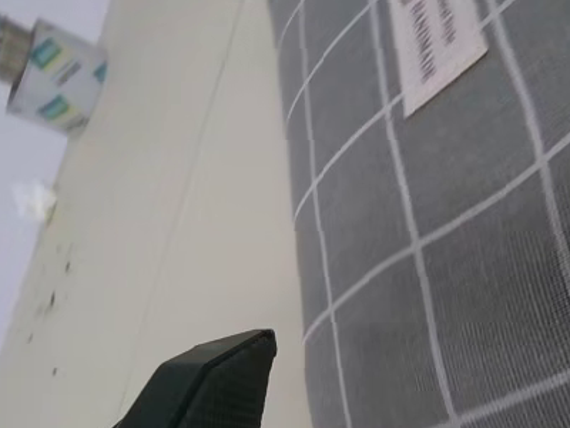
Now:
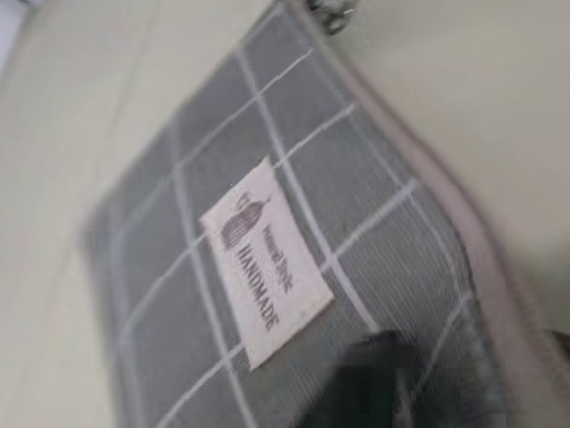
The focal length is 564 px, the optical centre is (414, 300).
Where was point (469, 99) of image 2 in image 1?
out of view
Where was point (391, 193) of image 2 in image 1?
out of view
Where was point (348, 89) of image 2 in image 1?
out of view
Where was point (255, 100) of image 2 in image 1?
out of view
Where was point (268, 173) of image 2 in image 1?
out of view
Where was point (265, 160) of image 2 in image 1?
out of view
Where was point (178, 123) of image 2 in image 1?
out of view
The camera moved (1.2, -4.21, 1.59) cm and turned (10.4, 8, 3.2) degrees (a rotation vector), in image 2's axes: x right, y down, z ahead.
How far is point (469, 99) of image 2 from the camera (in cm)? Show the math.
Match in image 1: out of view, so can't triangulate
Depth by eye ≈ 13.8 cm
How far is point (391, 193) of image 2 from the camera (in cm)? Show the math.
Match in image 1: out of view, so can't triangulate
Depth by eye ≈ 12.1 cm
